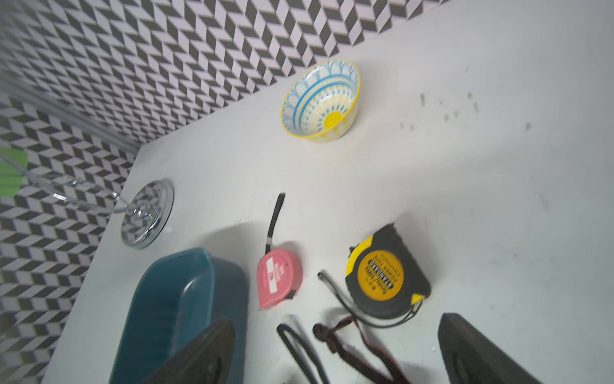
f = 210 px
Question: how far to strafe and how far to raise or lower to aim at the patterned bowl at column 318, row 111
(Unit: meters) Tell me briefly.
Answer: Just 0.005 m to the left and 0.054 m up.

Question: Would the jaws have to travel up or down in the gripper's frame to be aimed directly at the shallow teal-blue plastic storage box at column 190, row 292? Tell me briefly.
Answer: You'd move down.

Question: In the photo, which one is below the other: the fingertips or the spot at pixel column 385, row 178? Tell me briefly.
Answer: In the photo, the fingertips are below the spot at pixel column 385, row 178.

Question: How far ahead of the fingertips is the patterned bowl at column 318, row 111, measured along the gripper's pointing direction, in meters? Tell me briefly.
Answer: About 0.301 m, forward only.

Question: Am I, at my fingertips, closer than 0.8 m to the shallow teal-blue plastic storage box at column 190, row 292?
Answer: Yes.

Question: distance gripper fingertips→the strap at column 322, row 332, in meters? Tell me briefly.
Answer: Distance is 0.014 m.

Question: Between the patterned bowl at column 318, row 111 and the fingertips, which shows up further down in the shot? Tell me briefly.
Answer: In the shot, the fingertips appear further down.

